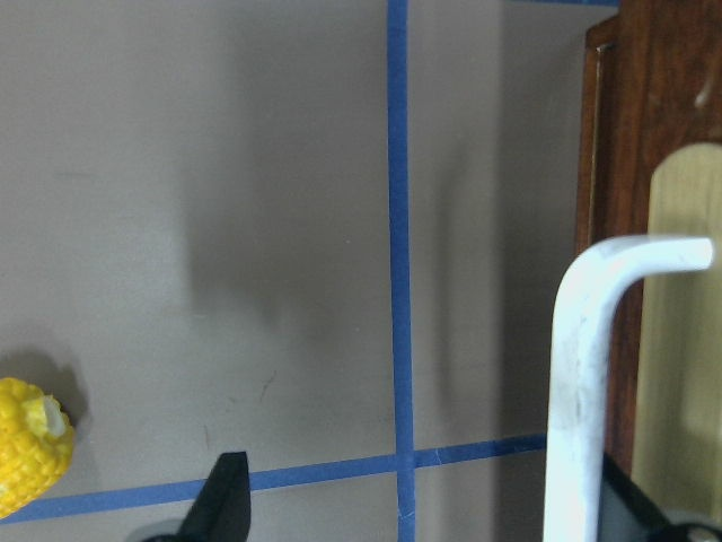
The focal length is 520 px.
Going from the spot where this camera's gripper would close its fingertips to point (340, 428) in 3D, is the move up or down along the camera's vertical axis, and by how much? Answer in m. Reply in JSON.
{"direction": "down", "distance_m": 0.023}

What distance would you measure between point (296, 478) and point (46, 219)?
0.170 meters

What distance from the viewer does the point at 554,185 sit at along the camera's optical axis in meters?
0.276

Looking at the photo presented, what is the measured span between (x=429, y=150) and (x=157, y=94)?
0.127m

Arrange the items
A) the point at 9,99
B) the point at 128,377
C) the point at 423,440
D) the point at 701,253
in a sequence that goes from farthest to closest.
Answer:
the point at 423,440
the point at 128,377
the point at 9,99
the point at 701,253

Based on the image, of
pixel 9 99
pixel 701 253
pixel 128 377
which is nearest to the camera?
pixel 701 253

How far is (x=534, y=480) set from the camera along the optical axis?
11.85 inches

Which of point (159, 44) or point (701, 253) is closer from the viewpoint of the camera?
point (701, 253)

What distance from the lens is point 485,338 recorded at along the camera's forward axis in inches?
11.05

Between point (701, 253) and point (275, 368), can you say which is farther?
point (275, 368)

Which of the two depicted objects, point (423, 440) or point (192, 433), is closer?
point (192, 433)

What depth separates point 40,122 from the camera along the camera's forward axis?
0.722 feet

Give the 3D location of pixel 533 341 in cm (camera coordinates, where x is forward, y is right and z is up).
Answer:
(28.7, 9.3, -3.8)

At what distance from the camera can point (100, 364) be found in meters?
0.240

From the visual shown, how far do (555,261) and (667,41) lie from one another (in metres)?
0.117

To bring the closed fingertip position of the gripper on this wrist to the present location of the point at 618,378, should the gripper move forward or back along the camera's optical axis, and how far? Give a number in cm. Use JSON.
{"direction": "forward", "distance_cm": 5.6}

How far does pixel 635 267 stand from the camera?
142mm

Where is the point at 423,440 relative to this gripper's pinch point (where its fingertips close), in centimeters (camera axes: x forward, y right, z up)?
(12.2, 2.0, -3.3)

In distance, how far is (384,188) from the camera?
25.6 cm

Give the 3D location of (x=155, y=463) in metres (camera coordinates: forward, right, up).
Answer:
(0.253, -0.101, -0.092)

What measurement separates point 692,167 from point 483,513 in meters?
0.220

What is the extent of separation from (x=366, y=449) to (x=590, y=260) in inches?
6.84

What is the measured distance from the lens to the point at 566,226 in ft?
0.922

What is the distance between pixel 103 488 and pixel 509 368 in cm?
21.3

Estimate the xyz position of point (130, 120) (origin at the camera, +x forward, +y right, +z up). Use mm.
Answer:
(227, -102, 67)

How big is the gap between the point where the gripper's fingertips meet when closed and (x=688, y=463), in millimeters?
88

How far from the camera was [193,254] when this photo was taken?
0.242m
